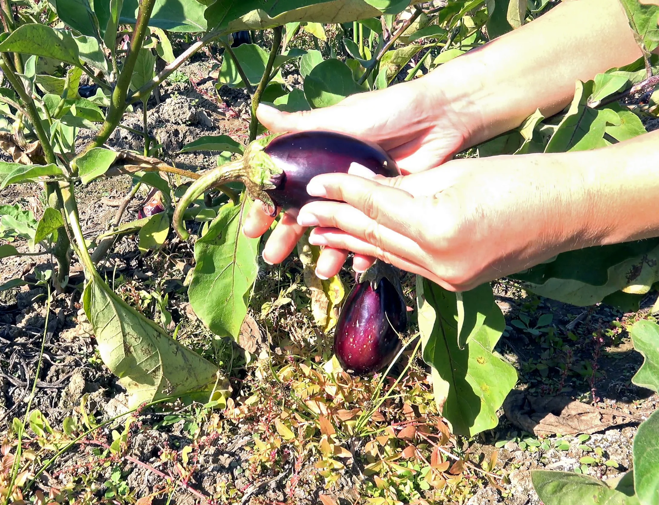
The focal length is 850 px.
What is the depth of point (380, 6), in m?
0.450
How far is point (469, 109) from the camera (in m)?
0.549
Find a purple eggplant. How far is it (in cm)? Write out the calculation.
Position in the image: (290, 168)
Edge pixels: (181, 198), (383, 149)
Apparent span = sqrt((383 - 181)^2 + (198 - 149)^2) = 208 px
Physical span ≈ 11.8 cm
Distance from the camera = focal length * physical span / apparent span = 850 * 11.8 / 208 = 48.2 cm
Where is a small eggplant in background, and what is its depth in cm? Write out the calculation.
Position in the image: (371, 322)
Edge pixels: (356, 375), (386, 265)
Apparent span = sqrt((386 - 356)^2 + (375 - 265)^2) = 114 px
Physical span ≈ 7.9 cm
Distance from the camera = focal length * physical span / apparent span = 850 * 7.9 / 114 = 58.9 cm
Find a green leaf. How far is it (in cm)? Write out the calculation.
Position in the image: (467, 366)
Edge pixels: (429, 281), (486, 428)
Apparent span = sqrt((486 - 429)^2 + (428 - 281)^2) = 158 px
Physical span ≈ 10.1 cm
Distance from the camera = focal length * physical span / apparent span = 850 * 10.1 / 158 = 54.3 cm
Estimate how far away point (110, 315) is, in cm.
51.4
